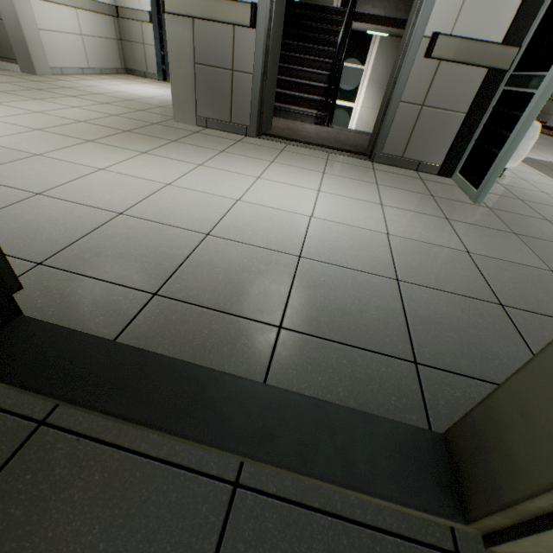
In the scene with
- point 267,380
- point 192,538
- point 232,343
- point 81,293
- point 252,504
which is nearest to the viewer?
point 192,538

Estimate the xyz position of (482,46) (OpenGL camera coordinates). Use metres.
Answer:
(1.80, 2.01, -2.42)

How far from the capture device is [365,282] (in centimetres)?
133

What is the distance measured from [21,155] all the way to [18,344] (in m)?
1.87

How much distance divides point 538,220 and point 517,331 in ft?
6.06

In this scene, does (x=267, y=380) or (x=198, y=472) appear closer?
(x=198, y=472)

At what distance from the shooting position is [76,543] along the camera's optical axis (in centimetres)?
53

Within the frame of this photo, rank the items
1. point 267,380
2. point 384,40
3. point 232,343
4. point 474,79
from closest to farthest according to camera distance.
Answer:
point 267,380 < point 232,343 < point 474,79 < point 384,40

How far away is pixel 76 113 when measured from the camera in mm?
3031

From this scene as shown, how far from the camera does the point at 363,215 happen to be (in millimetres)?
1948

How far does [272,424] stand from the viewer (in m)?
0.73

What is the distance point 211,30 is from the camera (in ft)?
9.18

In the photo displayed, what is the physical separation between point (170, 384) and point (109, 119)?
134 inches

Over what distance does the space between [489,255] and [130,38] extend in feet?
26.1

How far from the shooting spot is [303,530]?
593mm

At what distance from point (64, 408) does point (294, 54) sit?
6.22 meters

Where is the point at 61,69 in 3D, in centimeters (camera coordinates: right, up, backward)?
(-383, 370, -494)

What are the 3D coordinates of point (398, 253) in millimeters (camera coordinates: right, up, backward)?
(704, 132, -1593)

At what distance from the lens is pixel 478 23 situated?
2.38 m

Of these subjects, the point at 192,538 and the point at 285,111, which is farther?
the point at 285,111

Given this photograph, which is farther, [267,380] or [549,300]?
[549,300]

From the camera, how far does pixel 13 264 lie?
1.09m

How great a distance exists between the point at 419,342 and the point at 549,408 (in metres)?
0.58
